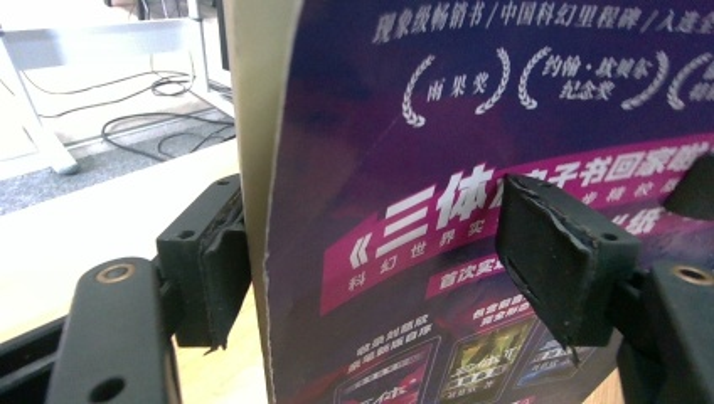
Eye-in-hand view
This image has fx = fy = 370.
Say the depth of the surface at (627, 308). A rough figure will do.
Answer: I'd estimate 6 cm.
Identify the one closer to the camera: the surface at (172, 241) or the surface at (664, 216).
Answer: The surface at (172, 241) is in front.
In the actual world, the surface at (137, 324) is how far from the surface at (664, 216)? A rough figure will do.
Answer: I get 16 cm.
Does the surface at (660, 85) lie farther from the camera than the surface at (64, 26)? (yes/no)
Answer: no
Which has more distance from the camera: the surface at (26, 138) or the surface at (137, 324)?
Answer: I think the surface at (26, 138).
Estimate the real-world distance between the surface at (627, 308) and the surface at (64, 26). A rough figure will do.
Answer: Looks like 180 cm.
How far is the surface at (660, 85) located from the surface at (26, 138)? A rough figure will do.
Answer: Straight line: 188 cm.
